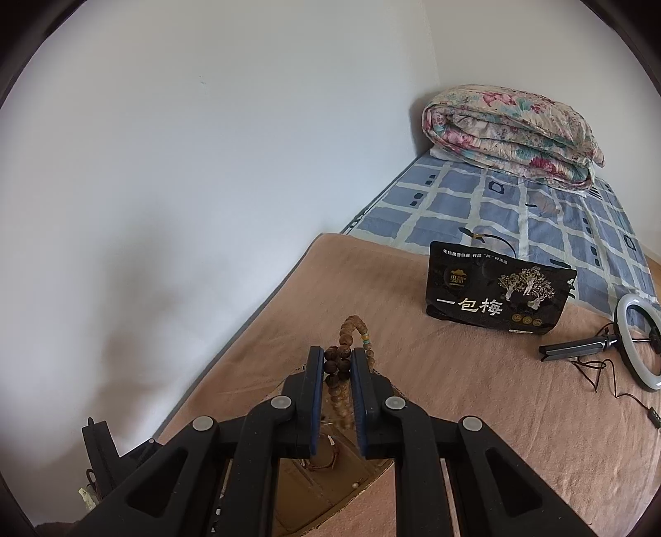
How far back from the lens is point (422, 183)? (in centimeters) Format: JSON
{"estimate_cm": 76.5}

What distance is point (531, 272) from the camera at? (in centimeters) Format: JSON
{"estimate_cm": 27.2}

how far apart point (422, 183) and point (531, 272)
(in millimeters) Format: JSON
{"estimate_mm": 592}

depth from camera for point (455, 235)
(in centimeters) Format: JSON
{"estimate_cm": 54.8}

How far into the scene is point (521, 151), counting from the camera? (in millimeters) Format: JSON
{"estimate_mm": 635}

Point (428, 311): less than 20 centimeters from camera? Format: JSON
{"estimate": false}

